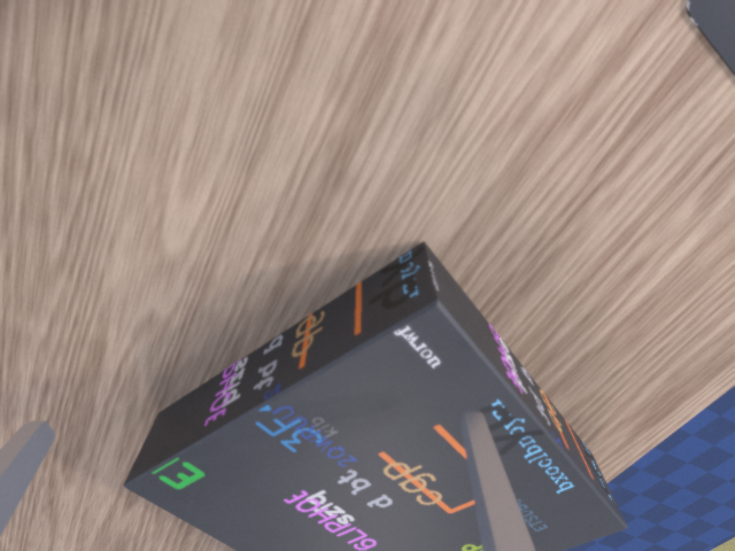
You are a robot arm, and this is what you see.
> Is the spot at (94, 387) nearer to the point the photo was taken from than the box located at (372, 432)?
No.
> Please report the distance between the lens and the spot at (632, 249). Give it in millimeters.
121 millimeters.
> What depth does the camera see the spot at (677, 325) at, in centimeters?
Around 13.5 centimeters.
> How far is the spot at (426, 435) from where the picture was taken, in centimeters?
The depth is 11.8 centimeters.
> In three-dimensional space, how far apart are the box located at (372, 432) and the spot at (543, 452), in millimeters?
Best guess: 47 millimeters.
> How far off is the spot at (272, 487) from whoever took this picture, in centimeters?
13.0 centimeters from the camera.
